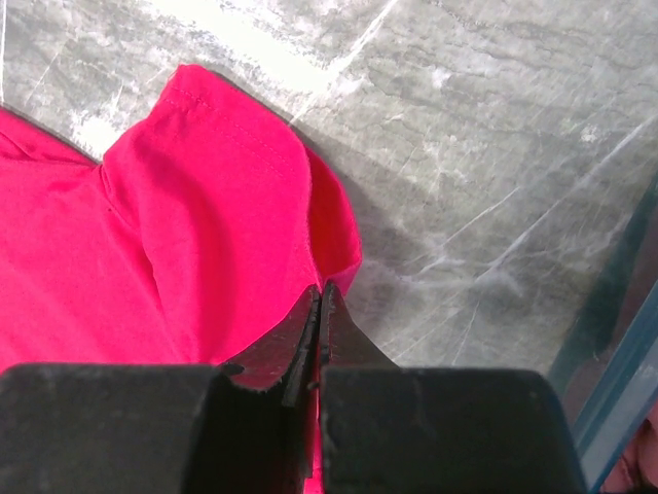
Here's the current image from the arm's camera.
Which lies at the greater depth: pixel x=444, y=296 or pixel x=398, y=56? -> pixel x=444, y=296
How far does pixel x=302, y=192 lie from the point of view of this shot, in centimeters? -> 19.3 centimeters
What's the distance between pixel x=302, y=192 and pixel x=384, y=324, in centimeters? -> 8.1 centimeters
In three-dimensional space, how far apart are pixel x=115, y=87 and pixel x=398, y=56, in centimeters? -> 14.0 centimeters
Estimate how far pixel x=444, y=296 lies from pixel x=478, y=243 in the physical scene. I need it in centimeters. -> 3.2 centimeters
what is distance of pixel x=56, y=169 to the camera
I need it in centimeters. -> 21.0 centimeters
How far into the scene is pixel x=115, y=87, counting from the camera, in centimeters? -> 20.0 centimeters
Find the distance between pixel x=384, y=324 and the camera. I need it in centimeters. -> 21.4 centimeters
